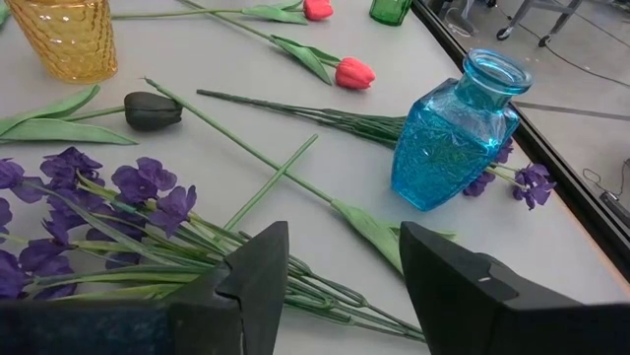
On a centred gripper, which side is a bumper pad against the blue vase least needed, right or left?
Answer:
left
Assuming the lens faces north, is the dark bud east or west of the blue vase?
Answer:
west
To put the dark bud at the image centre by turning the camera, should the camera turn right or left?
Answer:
left
